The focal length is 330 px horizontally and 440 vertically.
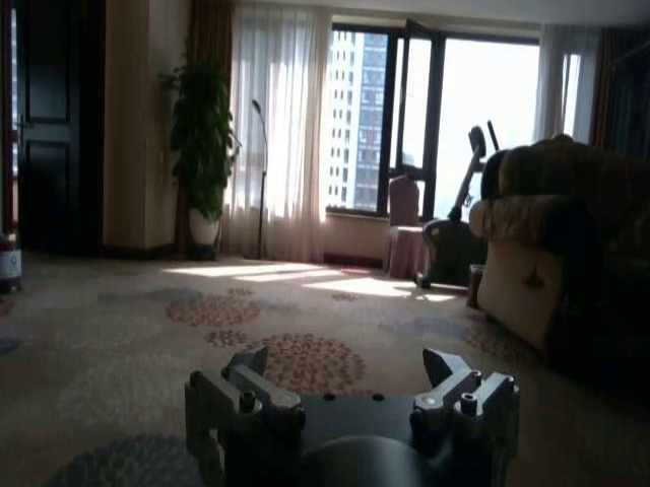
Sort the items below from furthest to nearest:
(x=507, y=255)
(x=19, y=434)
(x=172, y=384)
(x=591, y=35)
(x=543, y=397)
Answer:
(x=591, y=35)
(x=507, y=255)
(x=543, y=397)
(x=172, y=384)
(x=19, y=434)

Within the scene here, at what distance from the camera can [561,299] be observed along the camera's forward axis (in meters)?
1.626

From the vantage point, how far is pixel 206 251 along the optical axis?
3558 mm

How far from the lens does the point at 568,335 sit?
5.359ft

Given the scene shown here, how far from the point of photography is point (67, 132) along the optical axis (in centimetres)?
313.4

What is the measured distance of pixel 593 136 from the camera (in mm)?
3846

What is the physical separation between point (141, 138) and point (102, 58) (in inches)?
25.58

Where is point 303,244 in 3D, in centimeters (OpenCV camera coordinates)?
(-32.6, -3.8, 413.6)

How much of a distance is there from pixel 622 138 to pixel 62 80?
5937 millimetres

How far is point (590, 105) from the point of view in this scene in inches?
152.37

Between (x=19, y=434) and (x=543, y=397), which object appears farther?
(x=543, y=397)

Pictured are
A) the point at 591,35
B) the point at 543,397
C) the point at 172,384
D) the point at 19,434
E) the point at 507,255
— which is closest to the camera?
the point at 19,434

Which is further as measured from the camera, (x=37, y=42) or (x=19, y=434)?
(x=37, y=42)

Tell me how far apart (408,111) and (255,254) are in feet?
7.836

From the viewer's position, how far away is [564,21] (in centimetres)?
371.8

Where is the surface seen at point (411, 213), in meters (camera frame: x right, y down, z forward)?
(1.032, -0.323, 4.124)

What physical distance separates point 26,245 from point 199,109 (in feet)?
6.413

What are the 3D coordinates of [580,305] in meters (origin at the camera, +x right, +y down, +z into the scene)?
(1.240, 0.214, 1.616)

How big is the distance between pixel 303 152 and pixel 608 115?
359.9cm

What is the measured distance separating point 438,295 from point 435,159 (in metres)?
1.752

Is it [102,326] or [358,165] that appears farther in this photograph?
[358,165]

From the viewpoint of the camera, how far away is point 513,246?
205.6 centimetres

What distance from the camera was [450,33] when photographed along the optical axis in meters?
4.122
